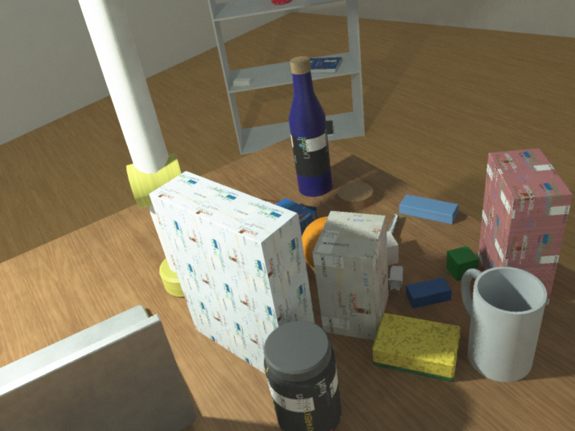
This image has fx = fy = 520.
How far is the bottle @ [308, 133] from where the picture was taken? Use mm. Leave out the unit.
829
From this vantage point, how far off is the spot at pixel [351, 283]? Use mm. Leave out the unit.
586
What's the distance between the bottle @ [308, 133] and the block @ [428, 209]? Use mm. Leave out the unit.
221
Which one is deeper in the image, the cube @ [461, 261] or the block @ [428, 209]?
block
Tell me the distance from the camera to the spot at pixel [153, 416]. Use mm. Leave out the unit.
521
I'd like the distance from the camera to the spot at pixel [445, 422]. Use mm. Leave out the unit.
535
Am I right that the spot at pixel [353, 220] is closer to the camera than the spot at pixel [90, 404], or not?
No.
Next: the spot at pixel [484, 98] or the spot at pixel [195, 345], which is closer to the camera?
spot at pixel [195, 345]
